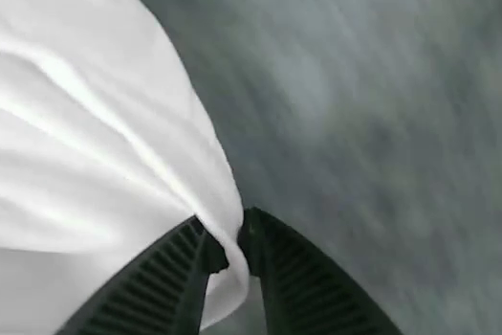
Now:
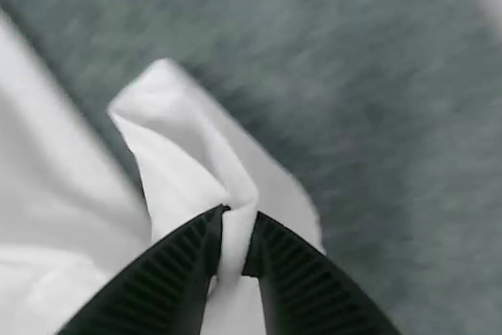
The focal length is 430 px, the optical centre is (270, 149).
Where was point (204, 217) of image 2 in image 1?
moved
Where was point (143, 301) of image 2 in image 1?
on the gripper
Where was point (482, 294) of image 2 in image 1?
out of view
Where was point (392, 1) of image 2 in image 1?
out of view
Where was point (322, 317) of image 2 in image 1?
on the gripper
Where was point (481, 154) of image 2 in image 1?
out of view
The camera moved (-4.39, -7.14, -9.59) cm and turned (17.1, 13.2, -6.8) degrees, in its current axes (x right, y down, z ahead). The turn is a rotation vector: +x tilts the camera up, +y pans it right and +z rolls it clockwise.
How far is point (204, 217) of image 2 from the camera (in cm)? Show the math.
Match in image 1: it moved, so can't triangulate
Depth by eye ≈ 12.3 cm
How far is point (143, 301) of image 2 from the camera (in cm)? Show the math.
Match in image 1: it moves with the camera, so can't triangulate
Depth by eye ≈ 9.0 cm
